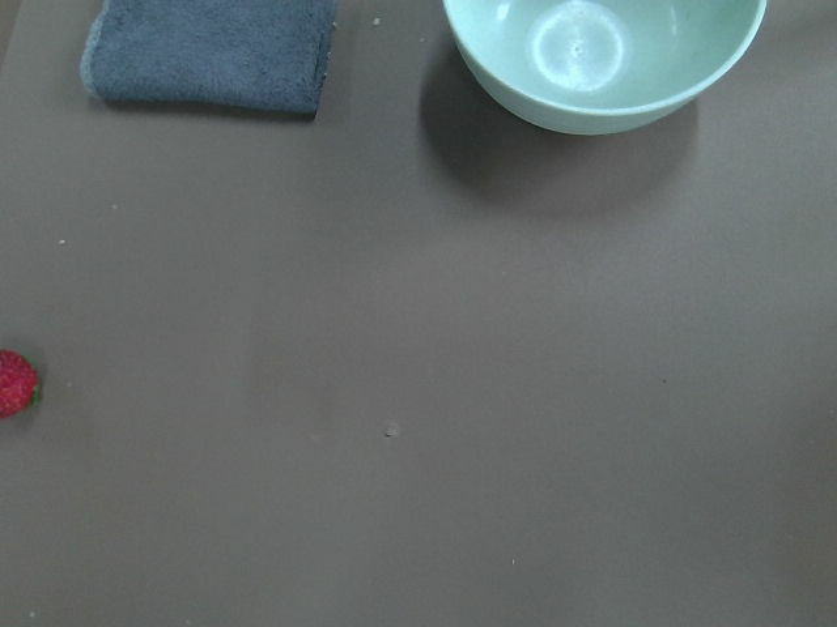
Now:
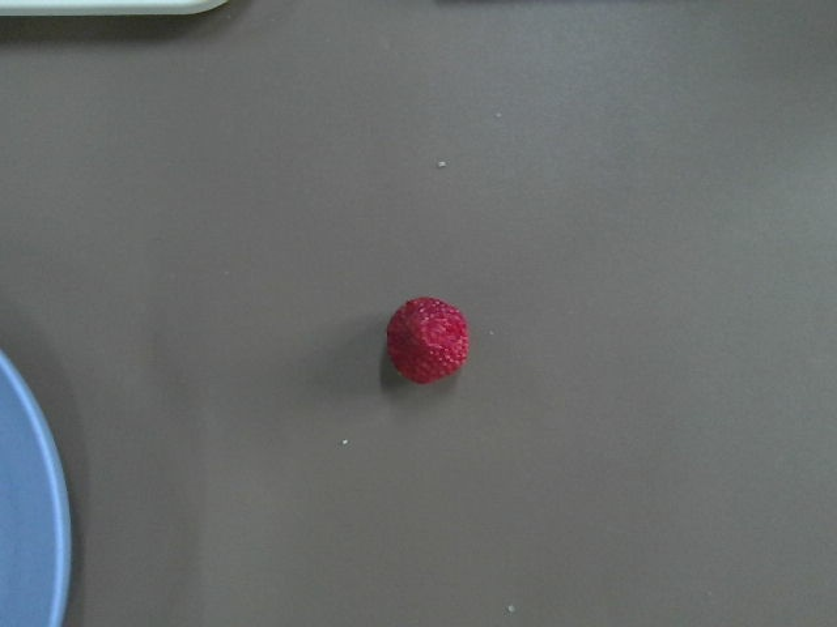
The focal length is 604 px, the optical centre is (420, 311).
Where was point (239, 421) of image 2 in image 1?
out of view
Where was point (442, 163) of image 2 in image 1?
[62, 241]
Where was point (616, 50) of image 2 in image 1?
[216, 162]
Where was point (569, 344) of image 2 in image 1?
[127, 400]
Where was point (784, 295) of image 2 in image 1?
[302, 378]
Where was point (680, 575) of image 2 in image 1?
[172, 602]
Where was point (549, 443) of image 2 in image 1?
[94, 480]
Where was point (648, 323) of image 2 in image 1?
[191, 389]
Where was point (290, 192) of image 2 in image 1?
out of view
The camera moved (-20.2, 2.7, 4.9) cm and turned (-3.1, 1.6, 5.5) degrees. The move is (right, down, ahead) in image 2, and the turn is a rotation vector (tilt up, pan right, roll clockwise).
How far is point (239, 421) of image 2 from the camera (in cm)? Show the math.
In image 1: out of view, so can't triangulate
Depth ≈ 24.1 cm
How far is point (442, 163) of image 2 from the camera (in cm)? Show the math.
In image 1: (62, 241)
Lens distortion: small
Corrected for the turn = (62, 241) rotated by (3.1, -1.6, -5.5) degrees = (30, 243)
Disparity in x = 30 − 442 = -412 px
Pixels from centre = 30 − 420 = -390 px
Depth = (focal length × move right − pixels from centre × move ahead) ÷ disparity = (604 × (-20.2) − (-390) × 4.9) ÷ (-412) = (-12200.8 − (-1911)) ÷ (-412) = -10289.8 ÷ (-412) = 25.0 cm
